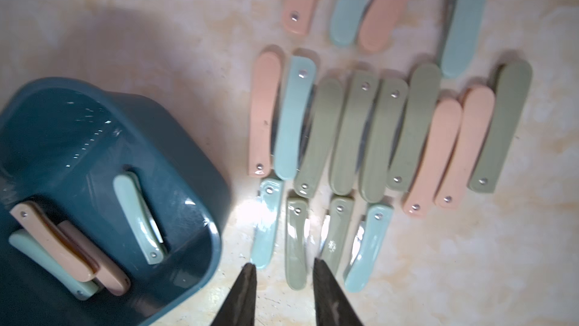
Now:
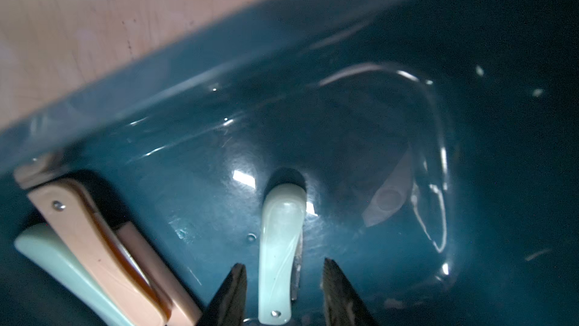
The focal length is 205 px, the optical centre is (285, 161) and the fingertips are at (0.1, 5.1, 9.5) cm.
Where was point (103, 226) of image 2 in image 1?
[48, 222]
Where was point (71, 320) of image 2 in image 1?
[45, 287]
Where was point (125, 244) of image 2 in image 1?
[63, 231]
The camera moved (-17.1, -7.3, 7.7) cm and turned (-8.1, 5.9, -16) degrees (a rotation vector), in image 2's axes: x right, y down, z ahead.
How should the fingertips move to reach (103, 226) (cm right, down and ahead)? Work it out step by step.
In image 1: (48, 222)
Lens distortion: small
Without the rotation = (48, 222) rotated by (8.1, -5.9, 16) degrees = (-10, 119)
Disparity in x = -10 - 103 = -113 px
Pixels from centre = -10 - 285 = -295 px
Depth = (focal length · move right - pixels from centre · move ahead) / disparity = (205 · (-17.1) - (-295) · 7.7) / (-113) = (-3505.5 - (-2271.5)) / (-113) = -1234 / (-113) = 10.9 cm
Right of the camera ≈ -9.7 cm
Down from the camera ≈ 3.3 cm
From the fingertips = (right, down, depth) - fingertips = (-9.7, 3.3, 10.9) - (0.1, 5.1, 9.5) = (-9.8, -1.8, 1.4) cm
Between the fingers? no
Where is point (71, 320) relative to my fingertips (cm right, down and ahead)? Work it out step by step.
In image 1: (45, 287)
Lens distortion: small
Without the rotation = (45, 287) rotated by (8.1, -5.9, 16) degrees = (-21, 188)
Disparity in y = 188 - 320 = -132 px
Pixels from centre = 188 - 161 = 27 px
Depth = (focal length · move down - pixels from centre · move ahead) / disparity = (205 · (-7.3) - 27 · 7.7) / (-132) = (-1496.5 - 207.9) / (-132) = -1704.4 / (-132) = 12.9 cm
Right of the camera ≈ -13.6 cm
Down from the camera ≈ 9.4 cm
From the fingertips = (right, down, depth) - fingertips = (-13.6, 9.4, 12.9) - (0.1, 5.1, 9.5) = (-13.7, 4.3, 3.4) cm
Between the fingers? no
